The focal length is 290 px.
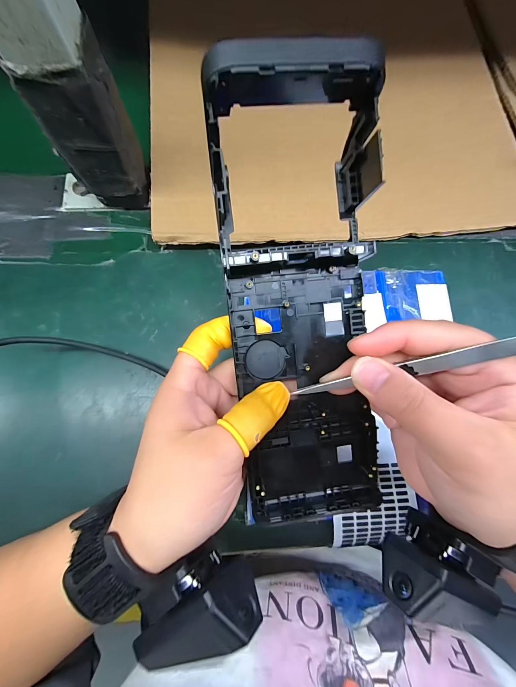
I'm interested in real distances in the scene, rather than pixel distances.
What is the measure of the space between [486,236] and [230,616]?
0.376m

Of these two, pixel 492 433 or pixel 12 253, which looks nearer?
pixel 492 433

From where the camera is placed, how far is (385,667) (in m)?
0.182

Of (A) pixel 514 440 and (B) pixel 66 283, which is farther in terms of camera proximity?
(B) pixel 66 283

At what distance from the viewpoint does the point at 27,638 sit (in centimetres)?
16.6

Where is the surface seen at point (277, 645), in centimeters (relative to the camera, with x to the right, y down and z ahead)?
(1.3, 19.1, 18.1)

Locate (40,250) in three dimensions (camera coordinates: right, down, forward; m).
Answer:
(-0.206, -0.088, 0.271)

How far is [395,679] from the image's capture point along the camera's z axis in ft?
0.580

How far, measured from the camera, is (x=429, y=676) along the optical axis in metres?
0.173

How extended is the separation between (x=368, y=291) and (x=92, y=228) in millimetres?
271

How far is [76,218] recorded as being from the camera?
0.278m

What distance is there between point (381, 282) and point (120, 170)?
0.804 ft

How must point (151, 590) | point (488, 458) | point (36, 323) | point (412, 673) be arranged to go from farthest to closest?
point (36, 323) → point (412, 673) → point (151, 590) → point (488, 458)

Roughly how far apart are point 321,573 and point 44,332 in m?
0.317

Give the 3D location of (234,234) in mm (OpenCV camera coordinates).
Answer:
(-21, -99, 260)

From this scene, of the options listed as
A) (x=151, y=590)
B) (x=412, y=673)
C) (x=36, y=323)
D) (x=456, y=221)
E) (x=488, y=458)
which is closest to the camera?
(x=488, y=458)

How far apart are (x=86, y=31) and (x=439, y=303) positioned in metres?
0.326

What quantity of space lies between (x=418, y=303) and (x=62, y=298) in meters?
0.325

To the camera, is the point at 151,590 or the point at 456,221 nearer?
the point at 151,590

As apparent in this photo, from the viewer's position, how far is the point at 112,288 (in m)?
0.259

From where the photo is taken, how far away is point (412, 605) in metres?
0.137

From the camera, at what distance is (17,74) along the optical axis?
166mm

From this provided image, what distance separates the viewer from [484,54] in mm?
340
